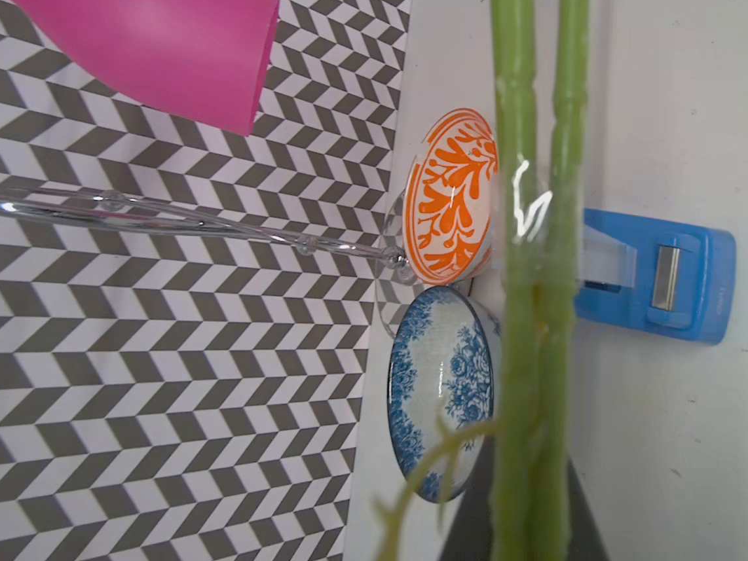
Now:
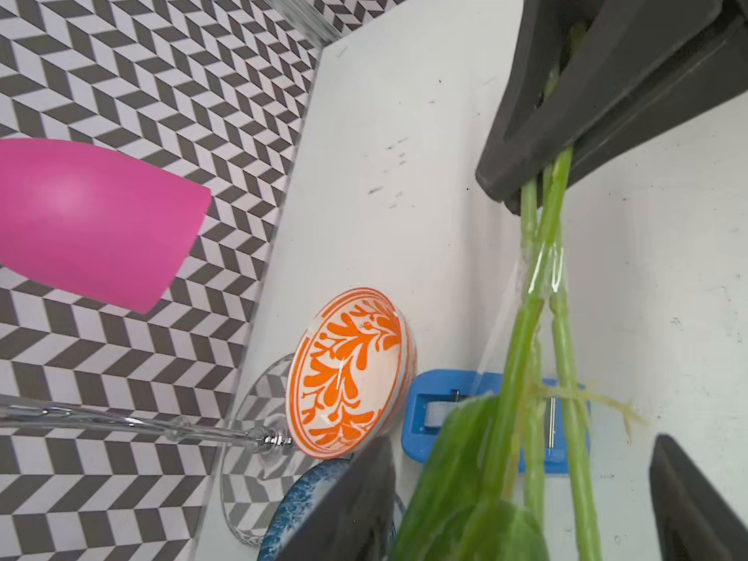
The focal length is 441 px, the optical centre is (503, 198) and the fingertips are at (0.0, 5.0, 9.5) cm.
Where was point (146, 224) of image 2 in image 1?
[215, 37]
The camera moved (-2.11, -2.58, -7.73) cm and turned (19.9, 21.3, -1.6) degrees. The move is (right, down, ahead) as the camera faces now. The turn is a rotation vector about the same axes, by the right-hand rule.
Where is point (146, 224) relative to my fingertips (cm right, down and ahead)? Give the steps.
Same point in image 1: (215, 37)
Lens distortion: small
Without the rotation = (215, 37) rotated by (-19.9, -21.3, 1.6) degrees = (-62, 155)
Disparity in x = -62 - 146 = -208 px
Pixels from centre = -62 - 503 = -565 px
Depth = (focal length · move right - pixels from centre · move ahead) / disparity = (441 · (-2.11) - (-565) · (-7.73)) / (-208) = (-930.51 - 4367.45) / (-208) = -5297.96 / (-208) = 25.5 cm
Right of the camera ≈ -20.8 cm
Down from the camera ≈ 1.5 cm
Offset = (right, down, depth) - fingertips = (-20.8, 1.5, 25.5) - (0.0, 5.0, 9.5) = (-20.8, -3.5, 16.0) cm
Between the fingers? no
